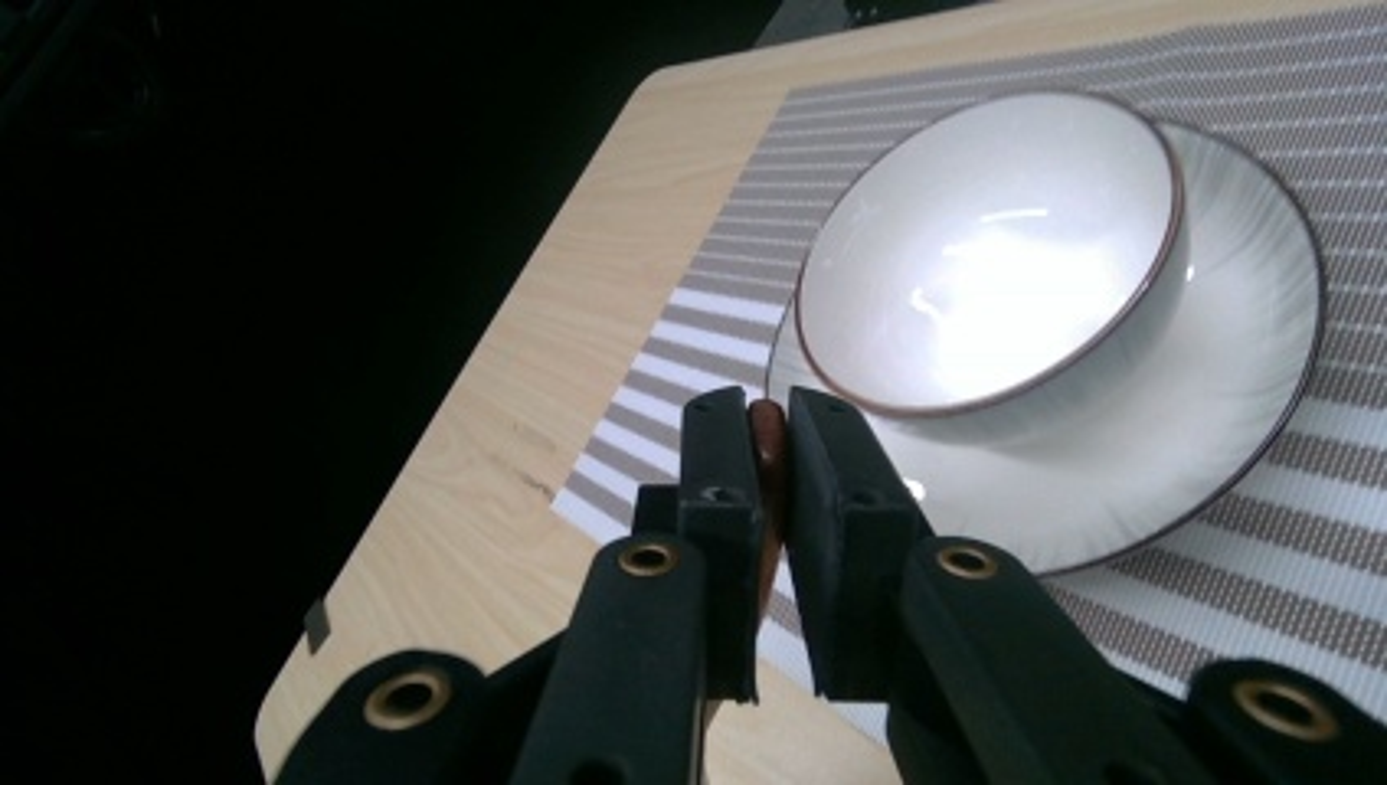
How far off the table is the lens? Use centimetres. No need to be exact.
roughly 24 cm

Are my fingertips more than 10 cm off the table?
yes

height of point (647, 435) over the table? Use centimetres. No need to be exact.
roughly 0 cm

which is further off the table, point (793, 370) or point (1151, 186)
point (1151, 186)

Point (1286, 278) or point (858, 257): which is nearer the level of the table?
point (1286, 278)

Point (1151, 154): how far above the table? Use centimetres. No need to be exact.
roughly 7 cm

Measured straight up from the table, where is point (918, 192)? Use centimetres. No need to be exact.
roughly 6 cm

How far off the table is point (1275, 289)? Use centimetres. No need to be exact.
roughly 2 cm

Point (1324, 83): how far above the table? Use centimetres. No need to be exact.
roughly 0 cm

